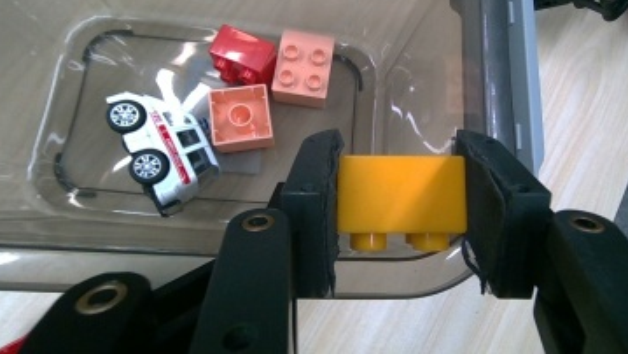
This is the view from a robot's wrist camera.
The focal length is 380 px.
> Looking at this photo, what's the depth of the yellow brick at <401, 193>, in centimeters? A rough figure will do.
10 cm.
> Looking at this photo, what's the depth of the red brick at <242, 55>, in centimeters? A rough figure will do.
21 cm.
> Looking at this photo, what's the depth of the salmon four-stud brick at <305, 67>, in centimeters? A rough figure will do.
23 cm.
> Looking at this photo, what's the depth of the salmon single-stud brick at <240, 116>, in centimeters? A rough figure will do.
21 cm.
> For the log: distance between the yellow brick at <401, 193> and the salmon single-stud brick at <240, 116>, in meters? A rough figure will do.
0.14 m.
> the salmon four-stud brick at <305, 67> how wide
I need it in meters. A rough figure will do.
0.03 m.
